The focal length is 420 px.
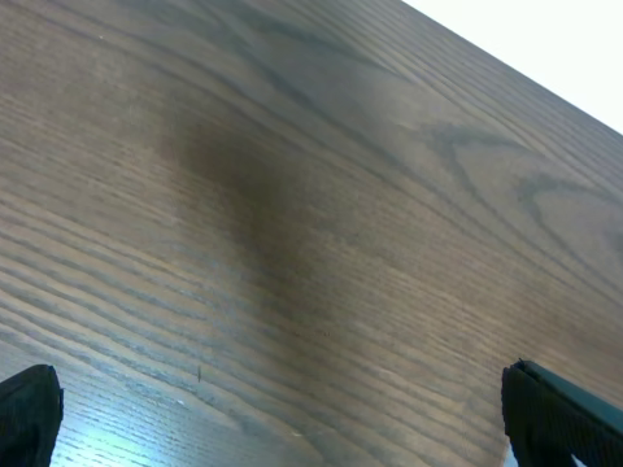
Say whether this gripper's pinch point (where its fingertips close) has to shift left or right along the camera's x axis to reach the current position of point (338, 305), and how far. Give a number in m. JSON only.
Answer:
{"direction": "right", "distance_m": 0.022}

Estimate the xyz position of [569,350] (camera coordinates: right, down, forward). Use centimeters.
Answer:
(21.4, 9.8, 35.4)

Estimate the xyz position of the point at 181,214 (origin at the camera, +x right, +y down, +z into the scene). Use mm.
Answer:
(-87, -12, 278)

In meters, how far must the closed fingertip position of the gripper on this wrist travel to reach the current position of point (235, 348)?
0.192

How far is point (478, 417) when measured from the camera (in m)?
0.320

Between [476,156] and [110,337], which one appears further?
[476,156]

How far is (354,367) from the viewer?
298 mm

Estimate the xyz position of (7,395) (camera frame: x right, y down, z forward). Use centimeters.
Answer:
(-5.3, 2.8, 7.1)

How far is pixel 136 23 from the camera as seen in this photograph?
0.287 meters

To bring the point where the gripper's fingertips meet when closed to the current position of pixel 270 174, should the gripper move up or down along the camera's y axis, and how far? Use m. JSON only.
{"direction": "up", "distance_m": 0.076}

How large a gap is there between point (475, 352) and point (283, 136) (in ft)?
0.721

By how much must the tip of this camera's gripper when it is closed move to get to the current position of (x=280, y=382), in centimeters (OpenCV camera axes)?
(-1.7, 6.6, 18.7)

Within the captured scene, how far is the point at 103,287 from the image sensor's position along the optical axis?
25.8 cm

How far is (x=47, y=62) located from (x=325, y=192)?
204 millimetres

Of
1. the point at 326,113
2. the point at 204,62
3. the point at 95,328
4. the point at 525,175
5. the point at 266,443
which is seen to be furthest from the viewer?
the point at 525,175

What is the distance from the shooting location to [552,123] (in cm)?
38.2

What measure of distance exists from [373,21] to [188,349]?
28.8 cm

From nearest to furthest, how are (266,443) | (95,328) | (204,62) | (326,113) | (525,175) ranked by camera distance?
(95,328)
(266,443)
(204,62)
(326,113)
(525,175)

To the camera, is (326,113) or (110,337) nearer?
(110,337)

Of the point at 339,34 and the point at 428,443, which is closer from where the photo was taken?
the point at 428,443

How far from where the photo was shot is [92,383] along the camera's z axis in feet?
0.818

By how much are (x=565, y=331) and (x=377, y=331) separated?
17.2 cm

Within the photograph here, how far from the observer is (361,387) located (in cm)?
29.8

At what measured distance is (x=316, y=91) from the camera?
319 mm

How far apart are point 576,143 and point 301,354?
31.4cm

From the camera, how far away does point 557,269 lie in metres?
0.362

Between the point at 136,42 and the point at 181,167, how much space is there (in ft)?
0.307
